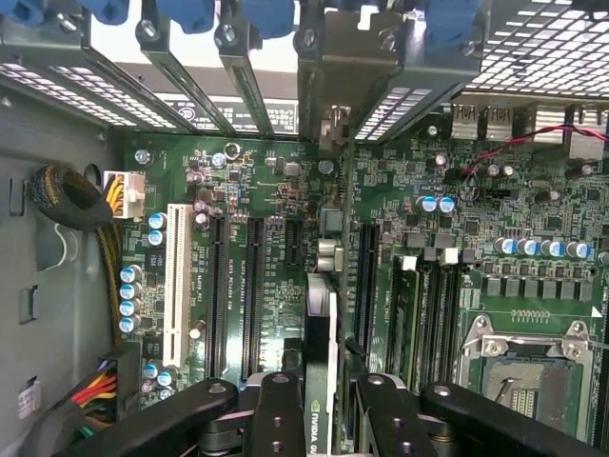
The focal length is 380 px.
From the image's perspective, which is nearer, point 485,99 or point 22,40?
point 22,40

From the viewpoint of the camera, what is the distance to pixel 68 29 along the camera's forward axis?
0.308 ft

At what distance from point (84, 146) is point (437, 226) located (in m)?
0.185

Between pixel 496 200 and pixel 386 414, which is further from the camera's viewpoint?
pixel 496 200

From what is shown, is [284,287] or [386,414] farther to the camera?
[284,287]

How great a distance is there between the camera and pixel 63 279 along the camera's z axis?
169mm

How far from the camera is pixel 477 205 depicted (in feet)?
0.679

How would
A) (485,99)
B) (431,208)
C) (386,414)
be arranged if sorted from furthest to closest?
(431,208)
(485,99)
(386,414)

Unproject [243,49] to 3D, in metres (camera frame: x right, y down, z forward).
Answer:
(-0.016, -0.047, 0.096)

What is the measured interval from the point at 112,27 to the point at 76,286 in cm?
13.0

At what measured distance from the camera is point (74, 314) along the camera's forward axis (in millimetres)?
179

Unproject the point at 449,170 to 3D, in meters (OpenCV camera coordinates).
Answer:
(0.078, -0.033, 0.199)

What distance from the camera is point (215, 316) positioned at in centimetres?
20.6

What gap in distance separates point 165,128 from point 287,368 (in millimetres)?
138

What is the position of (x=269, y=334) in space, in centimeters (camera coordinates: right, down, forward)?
(-1.9, 5.7, 20.9)

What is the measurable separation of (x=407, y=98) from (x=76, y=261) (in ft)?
0.538

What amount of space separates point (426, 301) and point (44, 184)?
0.619 ft

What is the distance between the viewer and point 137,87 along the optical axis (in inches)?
5.03

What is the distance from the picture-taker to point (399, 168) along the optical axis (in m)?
0.206

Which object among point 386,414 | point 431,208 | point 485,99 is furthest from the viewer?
point 431,208

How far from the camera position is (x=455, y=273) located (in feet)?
0.667

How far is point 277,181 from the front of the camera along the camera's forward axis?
0.206 metres

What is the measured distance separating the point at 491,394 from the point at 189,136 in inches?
8.77
